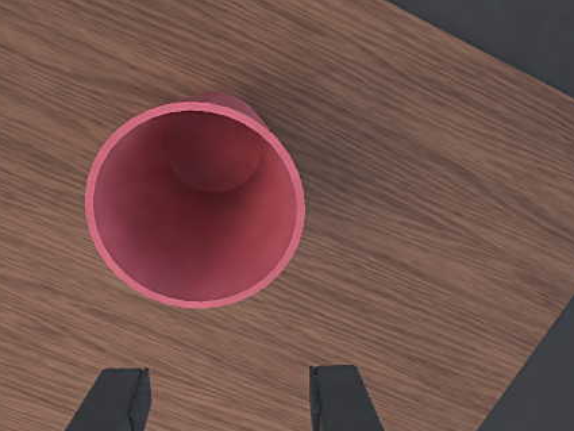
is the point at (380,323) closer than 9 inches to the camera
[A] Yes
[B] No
[B] No
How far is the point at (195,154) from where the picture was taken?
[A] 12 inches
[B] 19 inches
[A] 12 inches
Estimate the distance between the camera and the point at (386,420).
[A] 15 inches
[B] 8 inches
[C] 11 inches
[A] 15 inches
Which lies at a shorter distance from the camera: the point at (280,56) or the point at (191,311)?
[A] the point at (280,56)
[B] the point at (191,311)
[A] the point at (280,56)
